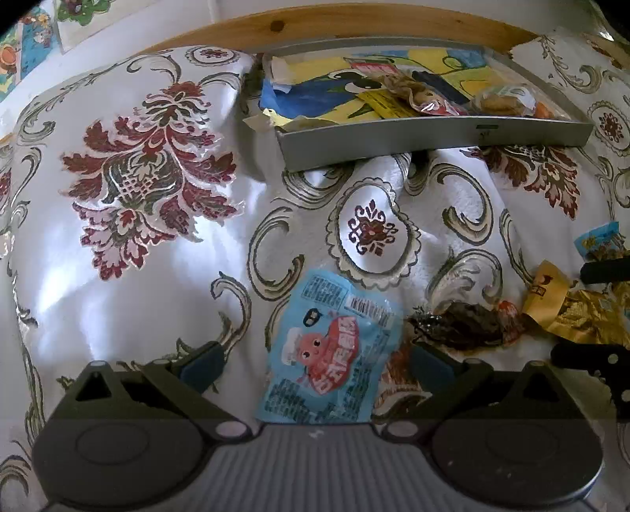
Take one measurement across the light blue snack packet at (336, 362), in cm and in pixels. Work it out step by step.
Actual size ~ 5.9 cm
Endpoints: (275, 338), (378, 378)
Apparent size = sqrt((378 - 275)**2 + (378 - 338)**2) = 110 px
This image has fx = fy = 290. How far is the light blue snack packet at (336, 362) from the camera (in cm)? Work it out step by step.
Distance = focal length * actual size / apparent size = 290 * 5.9 / 110 = 15.6 cm
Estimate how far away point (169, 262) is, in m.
0.17
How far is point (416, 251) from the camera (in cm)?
17.4
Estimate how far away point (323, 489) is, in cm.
4.0
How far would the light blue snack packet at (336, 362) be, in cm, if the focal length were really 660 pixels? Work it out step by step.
Distance = focal length * actual size / apparent size = 660 * 5.9 / 110 = 35.4 cm
